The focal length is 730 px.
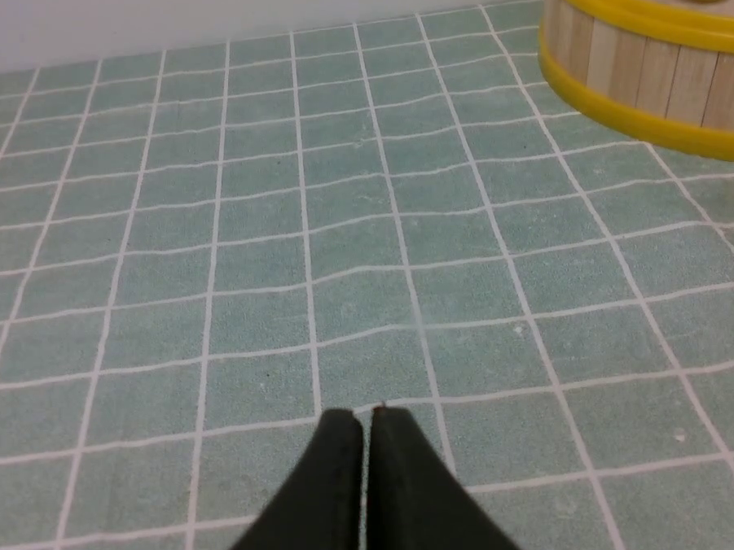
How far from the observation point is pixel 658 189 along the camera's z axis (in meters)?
0.38

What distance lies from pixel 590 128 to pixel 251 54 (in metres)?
0.25

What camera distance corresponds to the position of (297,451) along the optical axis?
0.913 ft

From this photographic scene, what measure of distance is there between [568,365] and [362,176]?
167mm

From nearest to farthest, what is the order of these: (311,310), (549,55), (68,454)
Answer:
1. (68,454)
2. (311,310)
3. (549,55)

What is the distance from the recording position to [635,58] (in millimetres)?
390

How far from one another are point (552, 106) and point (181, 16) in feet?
0.92

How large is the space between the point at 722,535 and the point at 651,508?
0.072ft

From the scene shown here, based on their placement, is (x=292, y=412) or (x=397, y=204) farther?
(x=397, y=204)

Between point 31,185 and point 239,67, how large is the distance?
0.17 m

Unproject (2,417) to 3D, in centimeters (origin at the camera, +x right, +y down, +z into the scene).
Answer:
(-15.1, 5.9, 30.2)

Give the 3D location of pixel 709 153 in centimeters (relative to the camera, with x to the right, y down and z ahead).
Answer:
(17.9, -6.4, 39.2)

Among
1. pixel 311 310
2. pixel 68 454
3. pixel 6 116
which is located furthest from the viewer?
pixel 6 116

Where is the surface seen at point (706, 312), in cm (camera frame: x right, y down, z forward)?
(14.2, 1.6, 31.2)

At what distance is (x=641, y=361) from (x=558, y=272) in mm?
60

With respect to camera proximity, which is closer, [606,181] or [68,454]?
[68,454]

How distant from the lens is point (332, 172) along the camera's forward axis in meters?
0.42

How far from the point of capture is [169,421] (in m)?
0.29

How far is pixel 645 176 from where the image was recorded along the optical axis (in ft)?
1.27

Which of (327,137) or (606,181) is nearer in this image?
(606,181)

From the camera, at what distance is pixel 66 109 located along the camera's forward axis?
1.640 ft

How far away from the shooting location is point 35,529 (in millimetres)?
263

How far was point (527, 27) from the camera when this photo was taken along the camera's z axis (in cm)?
52.8
